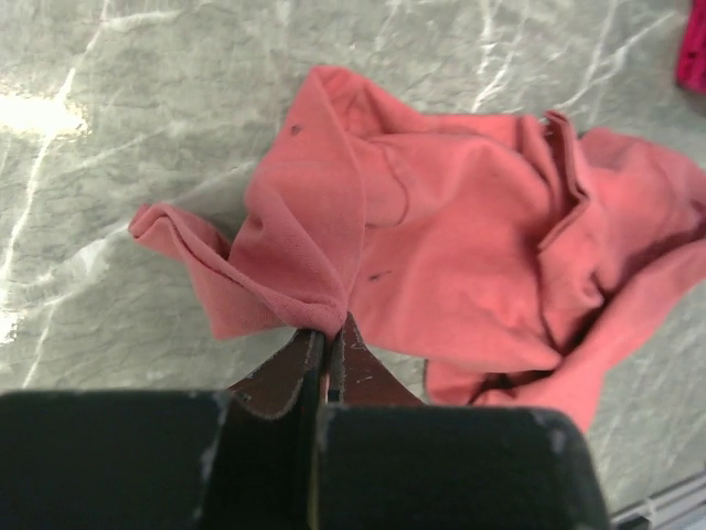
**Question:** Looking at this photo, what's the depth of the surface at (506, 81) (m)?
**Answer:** Approximately 0.275 m.

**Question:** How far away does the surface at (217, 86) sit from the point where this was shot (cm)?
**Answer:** Estimated at 19.3 cm.

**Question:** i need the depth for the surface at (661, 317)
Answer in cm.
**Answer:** Looks like 28.4 cm.

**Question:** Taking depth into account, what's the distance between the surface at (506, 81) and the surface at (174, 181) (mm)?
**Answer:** That's roughly 213 mm.

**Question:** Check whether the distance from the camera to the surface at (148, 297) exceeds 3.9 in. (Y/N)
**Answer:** Y

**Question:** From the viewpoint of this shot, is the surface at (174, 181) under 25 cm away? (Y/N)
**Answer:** Y

